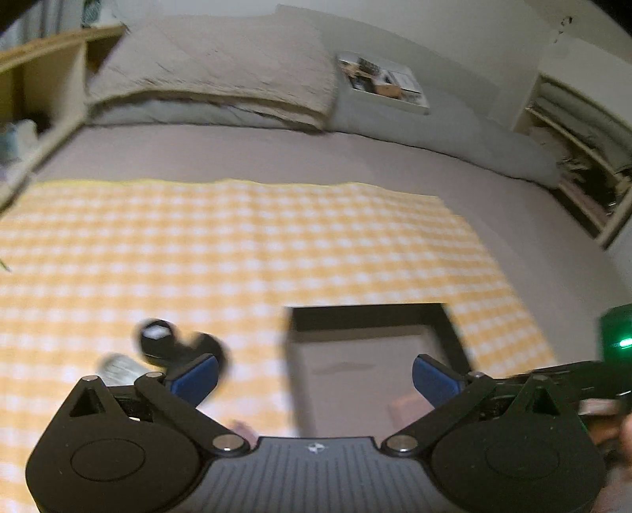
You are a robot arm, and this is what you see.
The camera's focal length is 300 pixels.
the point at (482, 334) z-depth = 42 cm.
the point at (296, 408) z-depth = 29 cm.
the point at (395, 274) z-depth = 46 cm.
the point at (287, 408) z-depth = 29 cm.
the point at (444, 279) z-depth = 48 cm.
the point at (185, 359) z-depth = 27 cm.
